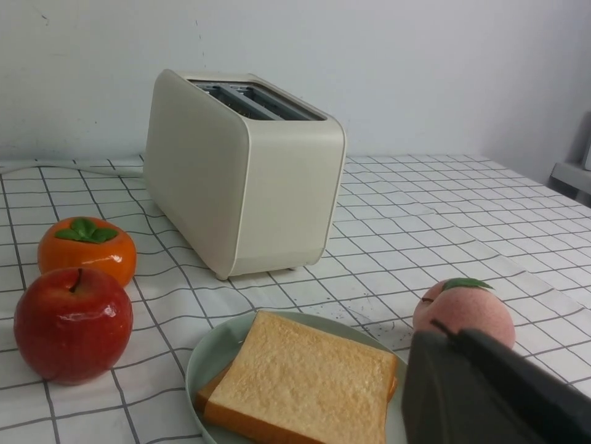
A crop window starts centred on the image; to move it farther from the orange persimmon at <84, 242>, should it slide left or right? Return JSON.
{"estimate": "right"}
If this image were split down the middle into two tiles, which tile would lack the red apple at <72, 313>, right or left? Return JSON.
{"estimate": "right"}
